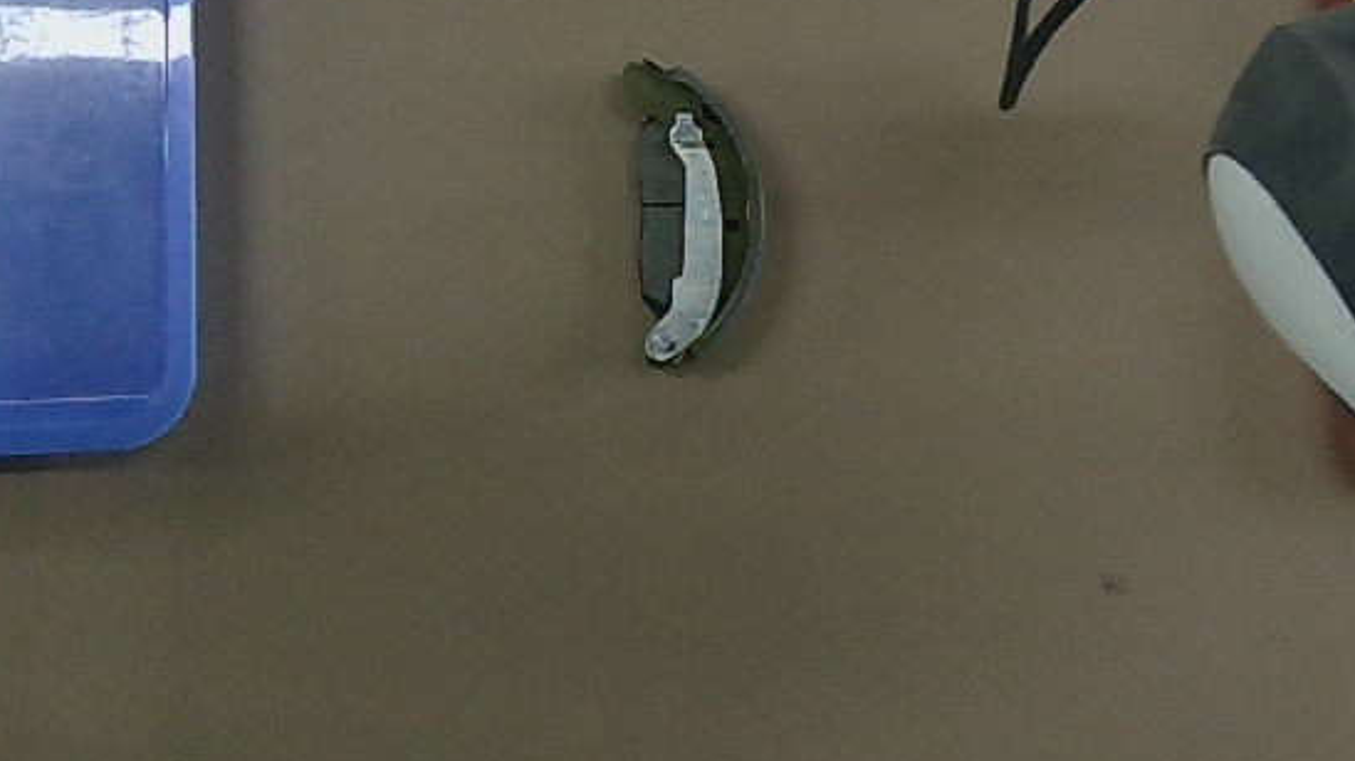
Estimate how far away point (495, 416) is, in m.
0.844
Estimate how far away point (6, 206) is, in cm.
85.0
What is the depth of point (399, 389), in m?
0.845
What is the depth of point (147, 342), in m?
0.843
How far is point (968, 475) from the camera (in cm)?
84.3
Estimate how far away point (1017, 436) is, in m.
0.842
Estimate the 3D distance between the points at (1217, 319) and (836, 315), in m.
0.191
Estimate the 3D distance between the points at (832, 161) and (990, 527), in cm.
19.8
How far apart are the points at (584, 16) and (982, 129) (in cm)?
21.2
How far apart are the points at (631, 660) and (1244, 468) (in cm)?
31.8
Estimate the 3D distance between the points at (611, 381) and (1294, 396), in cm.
34.1
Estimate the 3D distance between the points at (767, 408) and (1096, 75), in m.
0.237
